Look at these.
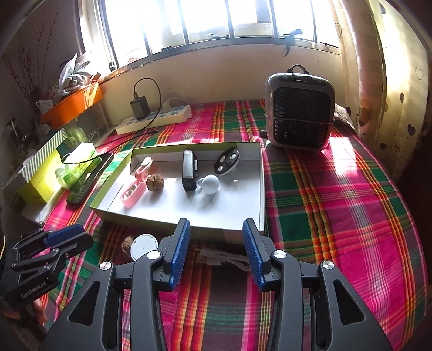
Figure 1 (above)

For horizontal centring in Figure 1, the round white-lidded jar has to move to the right.
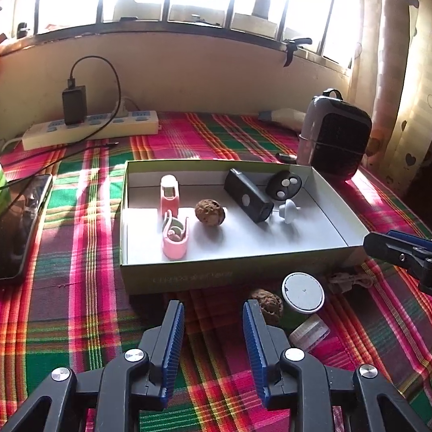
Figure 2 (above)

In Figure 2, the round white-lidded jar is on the right.
